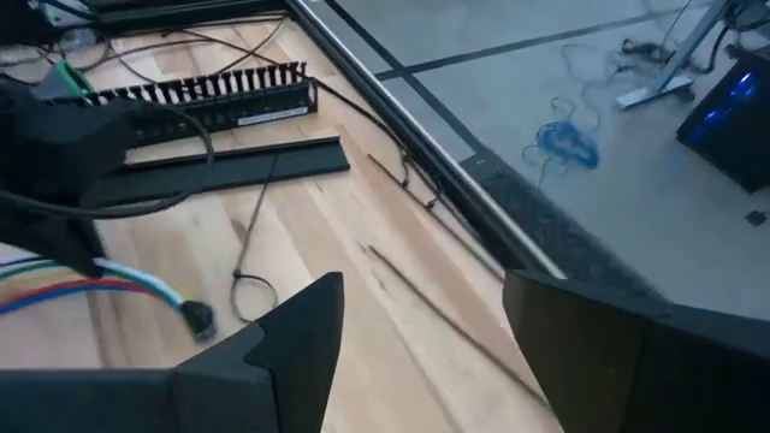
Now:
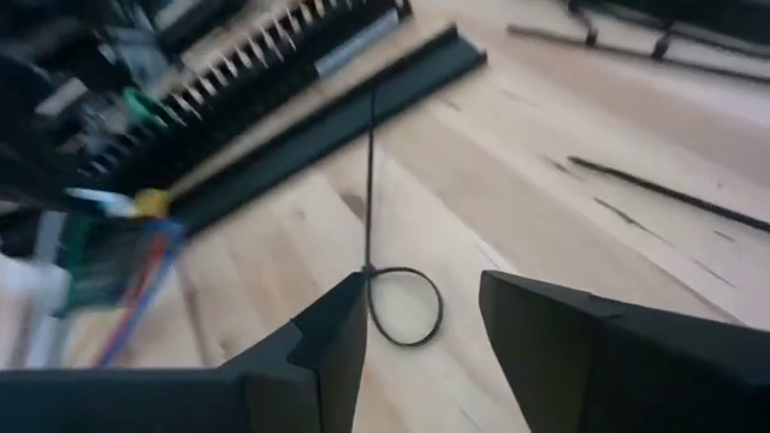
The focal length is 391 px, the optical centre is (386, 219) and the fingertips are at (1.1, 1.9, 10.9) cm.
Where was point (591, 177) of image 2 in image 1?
[374, 259]
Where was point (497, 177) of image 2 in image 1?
[329, 242]
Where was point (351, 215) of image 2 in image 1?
[234, 236]
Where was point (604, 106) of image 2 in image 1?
[396, 224]
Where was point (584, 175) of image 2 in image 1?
[372, 257]
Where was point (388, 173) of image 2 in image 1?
[267, 216]
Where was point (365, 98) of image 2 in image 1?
[269, 159]
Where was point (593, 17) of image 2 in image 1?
[410, 172]
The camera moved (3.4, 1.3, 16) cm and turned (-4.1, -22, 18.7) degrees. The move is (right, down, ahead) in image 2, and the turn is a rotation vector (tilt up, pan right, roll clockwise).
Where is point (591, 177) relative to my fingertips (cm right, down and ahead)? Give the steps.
Same point in image 1: (374, 259)
Lens distortion: small
Without the rotation = (374, 259) rotated by (4.1, 22, -18.7) degrees = (537, 209)
Disparity in x = 537 - 591 = -54 px
Pixels from centre = 537 - 386 = 151 px
Depth = (focal length * move right - pixels from centre * move ahead) / disparity = (391 * 3.4 - 151 * 16) / (-54) = (1329.4 - 2416) / (-54) = -1086.6 / (-54) = 20.1 cm
Right of the camera = (x - centre x) * depth / focal length = (591 - 386) * 20.1 / 391 = 10.5 cm
Down from the camera = (y - centre y) * depth / focal length = (177 - 219) * 20.1 / 391 = -2.2 cm
From the fingertips = (right, down, depth) - fingertips = (10.5, -2.2, 20.1) - (1.1, 1.9, 10.9) = (9.4, -4.1, 9.2) cm
Is that point where the fingertips would close? no
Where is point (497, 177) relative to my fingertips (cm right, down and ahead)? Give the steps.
Same point in image 1: (329, 242)
Lens distortion: small
Without the rotation = (329, 242) rotated by (4.1, 22, -18.7) degrees = (485, 207)
Disparity in y = 207 - 177 = 30 px
Pixels from centre = 207 - 219 = -12 px
Depth = (focal length * move down - pixels from centre * move ahead) / disparity = (391 * 1.3 - (-12) * 16) / 30 = (508.3 - (-192)) / 30 = 700.3 / 30 = 23.3 cm
Right of the camera = (x - centre x) * depth / focal length = (497 - 386) * 23.3 / 391 = 6.6 cm
Down from the camera = (y - centre y) * depth / focal length = (177 - 219) * 23.3 / 391 = -2.5 cm
From the fingertips = (right, down, depth) - fingertips = (6.6, -2.5, 23.3) - (1.1, 1.9, 10.9) = (5.5, -4.4, 12.4) cm
Is that point where the fingertips would close? no
